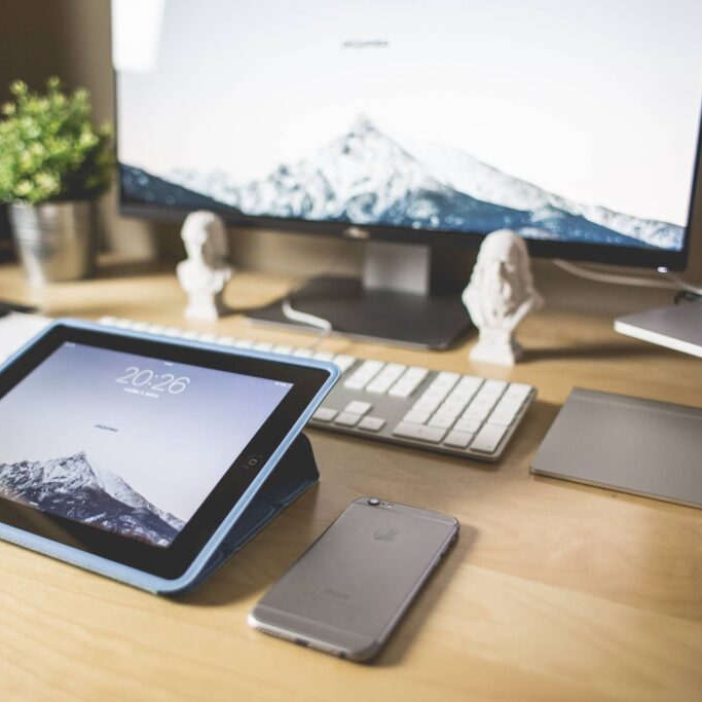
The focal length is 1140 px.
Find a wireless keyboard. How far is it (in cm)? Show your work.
Position in the image: (396, 399)
Opposite edges: (100, 320), (513, 431)
Apparent size = √((513 − 100)² + (431 − 320)²) = 428 px
Physical size ≈ 32.9 cm
Distance from the camera = focal length × physical size / apparent size = 1140 × 32.9 / 428 = 87.6 cm
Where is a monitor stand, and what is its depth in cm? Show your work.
Position in the image: (382, 301)
Opposite edges: (246, 313), (460, 299)
Apparent size = √((460 − 246)² + (313 − 299)²) = 214 px
Physical size ≈ 22.0 cm
Distance from the camera = focal length × physical size / apparent size = 1140 × 22.0 / 214 = 117.2 cm
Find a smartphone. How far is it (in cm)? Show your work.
Position in the image: (356, 579)
Opposite edges: (279, 636), (440, 514)
Apparent size = √((440 − 279)² + (636 − 514)²) = 202 px
Physical size ≈ 12.0 cm
Distance from the camera = focal length × physical size / apparent size = 1140 × 12.0 / 202 = 67.7 cm
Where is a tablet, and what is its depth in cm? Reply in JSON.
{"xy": [110, 449], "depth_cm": 75.6}
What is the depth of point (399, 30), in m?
1.03
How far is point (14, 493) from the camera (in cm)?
74.2
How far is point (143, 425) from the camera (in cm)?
76.7
